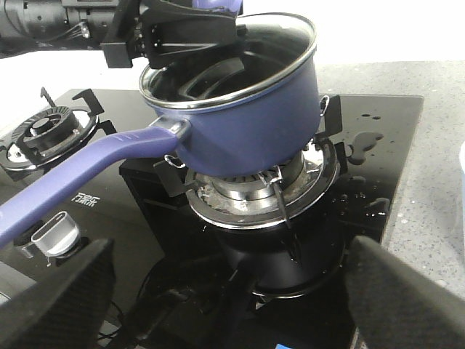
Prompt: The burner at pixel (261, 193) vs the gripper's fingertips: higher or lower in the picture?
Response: Higher.

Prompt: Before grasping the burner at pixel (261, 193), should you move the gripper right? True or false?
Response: True.

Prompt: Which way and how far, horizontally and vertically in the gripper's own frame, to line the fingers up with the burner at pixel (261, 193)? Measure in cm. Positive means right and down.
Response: 2.9, 7.8

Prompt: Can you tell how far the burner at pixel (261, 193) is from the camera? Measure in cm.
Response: 35.4

